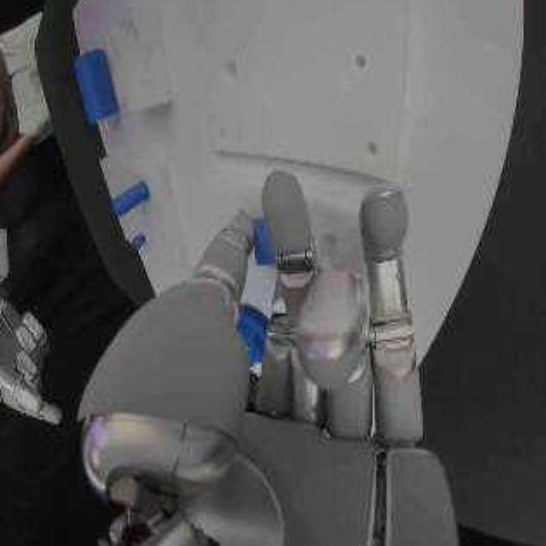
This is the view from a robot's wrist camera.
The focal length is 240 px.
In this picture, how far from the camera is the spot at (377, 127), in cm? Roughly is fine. 9 centimetres
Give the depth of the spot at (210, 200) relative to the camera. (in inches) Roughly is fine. 7 inches
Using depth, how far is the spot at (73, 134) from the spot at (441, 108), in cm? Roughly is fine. 50 centimetres
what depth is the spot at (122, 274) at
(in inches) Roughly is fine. 19 inches
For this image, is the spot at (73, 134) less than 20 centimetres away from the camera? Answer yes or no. no
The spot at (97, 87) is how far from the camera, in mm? 157 millimetres
